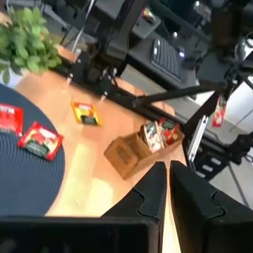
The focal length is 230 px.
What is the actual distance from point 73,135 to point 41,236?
49.3cm

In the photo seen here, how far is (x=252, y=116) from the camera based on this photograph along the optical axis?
11.116ft

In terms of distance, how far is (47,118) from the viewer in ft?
1.687

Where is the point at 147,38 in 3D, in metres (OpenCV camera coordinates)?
(0.116, -0.464, 1.195)

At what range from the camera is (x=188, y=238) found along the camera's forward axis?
0.257 feet

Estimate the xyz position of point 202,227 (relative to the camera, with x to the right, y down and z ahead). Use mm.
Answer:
(23, 30, 65)

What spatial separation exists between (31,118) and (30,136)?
2.17 inches

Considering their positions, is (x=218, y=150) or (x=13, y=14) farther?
(x=218, y=150)

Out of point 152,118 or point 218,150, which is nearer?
point 152,118

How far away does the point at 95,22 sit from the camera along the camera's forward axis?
3.037ft

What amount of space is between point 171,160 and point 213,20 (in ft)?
1.325

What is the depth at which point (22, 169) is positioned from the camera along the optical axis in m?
0.397

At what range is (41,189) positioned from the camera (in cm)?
38.9

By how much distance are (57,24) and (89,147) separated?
112.80 inches

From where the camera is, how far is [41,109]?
526 mm

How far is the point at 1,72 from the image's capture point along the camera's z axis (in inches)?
18.32

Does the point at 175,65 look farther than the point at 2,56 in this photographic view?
Yes
